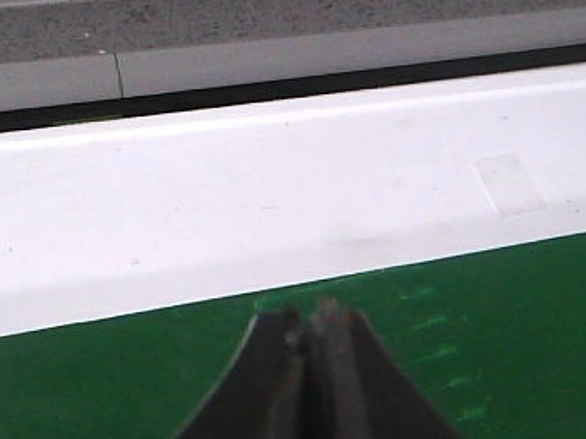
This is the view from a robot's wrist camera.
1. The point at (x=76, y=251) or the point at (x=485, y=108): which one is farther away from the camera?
the point at (x=485, y=108)
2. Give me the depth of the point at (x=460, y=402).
33.9 cm
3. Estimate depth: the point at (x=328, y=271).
46.3 cm
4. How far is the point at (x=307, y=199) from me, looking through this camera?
49.4 cm
